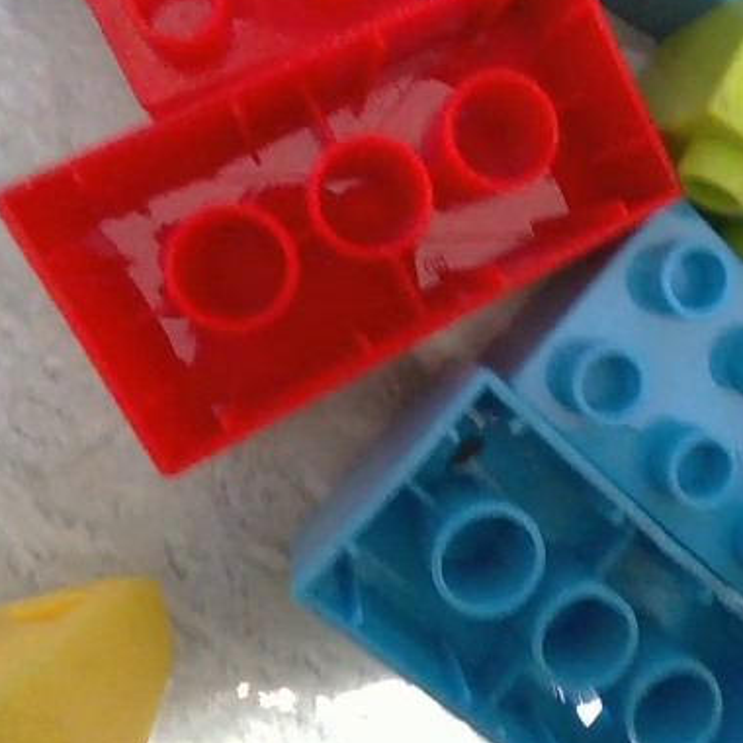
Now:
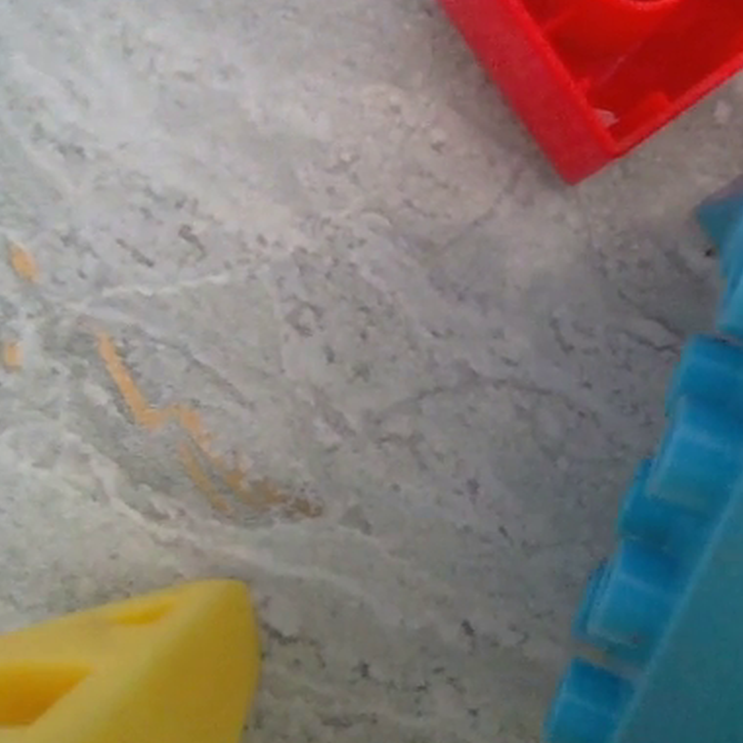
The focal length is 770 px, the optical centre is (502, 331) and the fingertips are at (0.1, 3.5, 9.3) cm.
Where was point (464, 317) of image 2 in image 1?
[70, 543]
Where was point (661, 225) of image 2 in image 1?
[290, 458]
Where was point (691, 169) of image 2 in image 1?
[325, 409]
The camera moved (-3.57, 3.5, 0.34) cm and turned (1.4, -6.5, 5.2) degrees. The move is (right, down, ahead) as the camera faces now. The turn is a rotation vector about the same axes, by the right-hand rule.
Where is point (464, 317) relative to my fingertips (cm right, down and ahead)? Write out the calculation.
Match in image 1: (70, 543)
Lens distortion: small
Corrected for the turn = (70, 543) rotated by (-1.4, 6.5, -5.2) degrees = (196, 584)
Shift in x = 196 − 464 = -268 px
Pixels from centre = 196 − 502 = -306 px
Depth = (focal length × move right − pixels from centre × move ahead) / shift = (770 × (-3.57) − (-306) × 0.34) / (-268) = (-2748.9 − (-104.04)) / (-268) = -2644.86 / (-268) = 9.9 cm
Right of the camera = (x − centre x) × depth / focal length = (464 − 502) × 9.9 / 770 = -0.5 cm
Down from the camera = (y − centre y) × depth / focal length = (317 − 331) × 9.9 / 770 = -0.2 cm
Offset = (right, down, depth) − fingertips = (-0.5, -0.2, 9.9) − (0.1, 3.5, 9.3) = (-0.6, -3.7, 0.6) cm
If I closed now, would that point be between the fingertips? no
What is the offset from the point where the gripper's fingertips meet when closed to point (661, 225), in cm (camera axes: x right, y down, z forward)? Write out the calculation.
Match in image 1: (290, 458)
Lens distortion: small
Corrected for the turn = (290, 458) rotated by (-1.4, 6.5, -5.2) degrees = (394, 489)
Shift in x = 394 − 661 = -267 px
Pixels from centre = 394 − 502 = -108 px
Depth = (focal length × move right − pixels from centre × move ahead) / shift = (770 × (-3.57) − (-108) × 0.34) / (-267) = (-2748.9 − (-36.72)) / (-267) = -2712.18 / (-267) = 10.2 cm
Right of the camera = (x − centre x) × depth / focal length = (661 − 502) × 10.2 / 770 = 2.1 cm
Down from the camera = (y − centre y) × depth / focal length = (225 − 331) × 10.2 / 770 = -1.4 cm
Offset = (right, down, depth) − fingertips = (2.1, -1.4, 10.2) − (0.1, 3.5, 9.3) = (2.0, -4.9, 0.9) cm
If I closed now, would that point be between the fingertips? no
